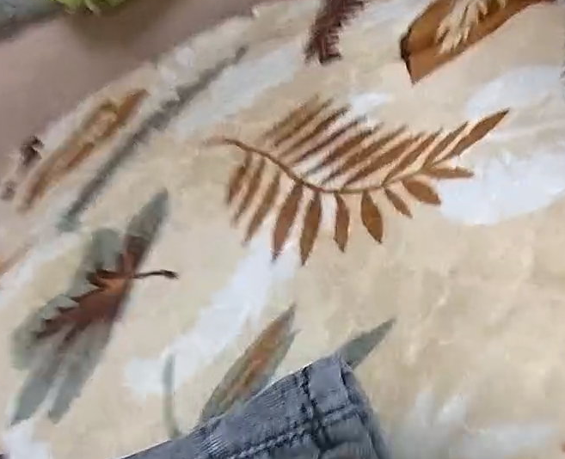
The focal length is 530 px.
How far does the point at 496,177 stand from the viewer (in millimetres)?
248

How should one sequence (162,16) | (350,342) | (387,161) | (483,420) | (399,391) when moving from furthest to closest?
(162,16) → (387,161) → (350,342) → (399,391) → (483,420)

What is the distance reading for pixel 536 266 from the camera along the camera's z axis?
203 mm

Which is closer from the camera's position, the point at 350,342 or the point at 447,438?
the point at 447,438

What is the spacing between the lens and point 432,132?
29.1cm

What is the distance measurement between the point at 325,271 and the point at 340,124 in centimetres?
12.0

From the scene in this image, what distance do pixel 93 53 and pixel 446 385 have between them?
56.9 centimetres

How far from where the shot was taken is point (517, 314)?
0.629 ft

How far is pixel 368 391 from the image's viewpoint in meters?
0.20

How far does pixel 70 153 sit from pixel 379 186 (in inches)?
14.85

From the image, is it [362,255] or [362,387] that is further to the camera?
[362,255]

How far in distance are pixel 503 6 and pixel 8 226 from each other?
481 mm

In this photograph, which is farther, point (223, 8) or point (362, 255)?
point (223, 8)

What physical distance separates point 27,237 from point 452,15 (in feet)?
1.31

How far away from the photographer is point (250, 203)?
0.32 metres

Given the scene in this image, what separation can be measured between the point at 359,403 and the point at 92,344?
0.19 meters

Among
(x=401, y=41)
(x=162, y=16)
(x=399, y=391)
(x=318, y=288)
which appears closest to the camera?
(x=399, y=391)

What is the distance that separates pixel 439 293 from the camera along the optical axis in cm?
21.5

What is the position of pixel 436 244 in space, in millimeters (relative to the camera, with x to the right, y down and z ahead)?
(69, 5, 235)

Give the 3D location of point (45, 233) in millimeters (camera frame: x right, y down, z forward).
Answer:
(-204, -9, 431)

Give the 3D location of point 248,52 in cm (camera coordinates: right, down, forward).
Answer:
(-3.2, -17.1, 48.0)

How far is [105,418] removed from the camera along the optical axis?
255 millimetres

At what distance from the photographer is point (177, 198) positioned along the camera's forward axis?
14.00 inches
